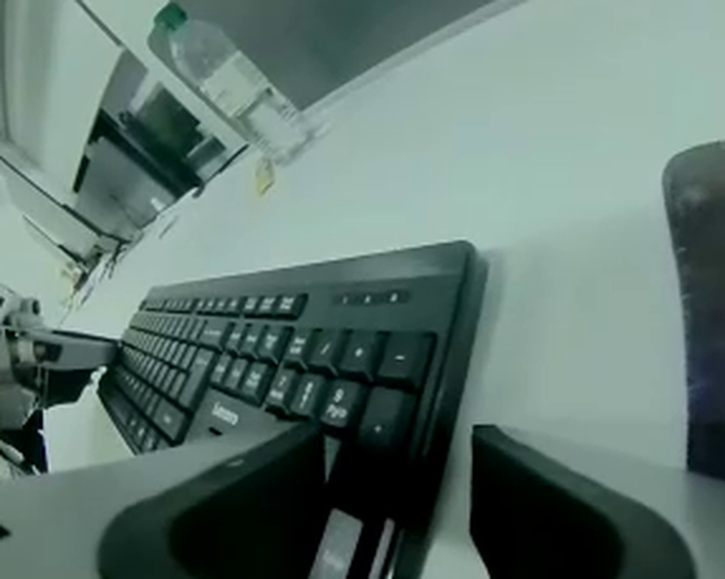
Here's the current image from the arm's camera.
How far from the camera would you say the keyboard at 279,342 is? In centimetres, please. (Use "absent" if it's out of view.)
15.4

